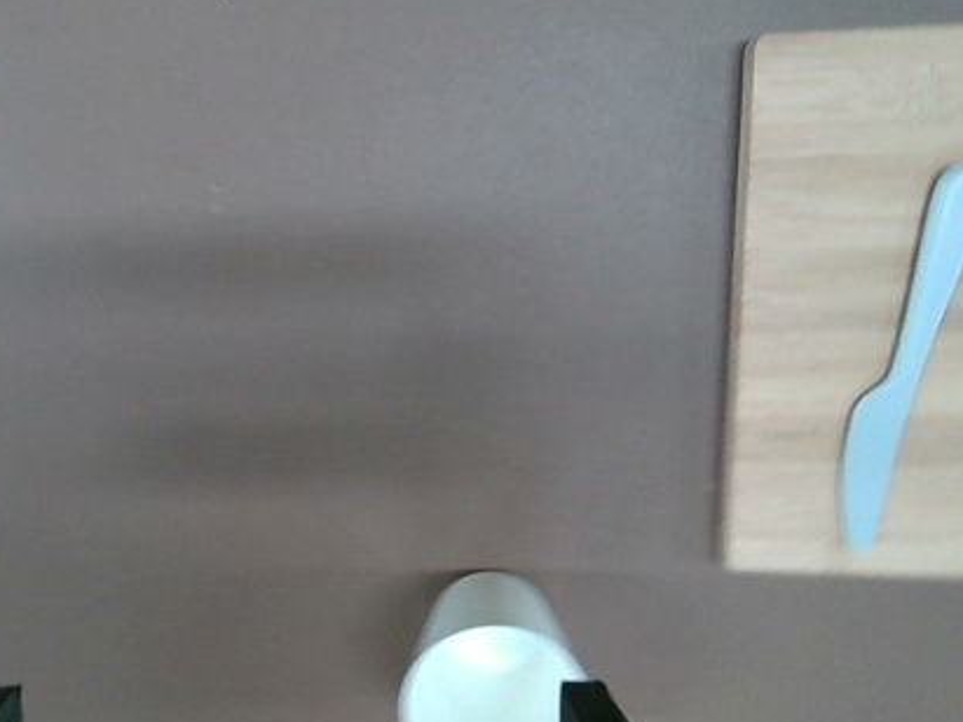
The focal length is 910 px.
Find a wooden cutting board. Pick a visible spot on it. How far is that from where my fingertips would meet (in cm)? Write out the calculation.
Where the fingertips would meet: at (292, 697), depth ≈ 16.4 cm
Wooden cutting board: at (854, 116), depth ≈ 37.9 cm
Ahead = object depth - fingertip depth = 37.9 - 16.4 = 21.5 cm
Right of the fingertips ≈ 22.2 cm
Down from the fingertips ≈ -16.6 cm
Distance = √(ahead² + right² + down²) = √(21.5² + 22.2² + (-16.6)²) = 35.1 cm
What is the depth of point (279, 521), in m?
0.459
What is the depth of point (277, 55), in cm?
41.6
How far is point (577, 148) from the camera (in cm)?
40.7
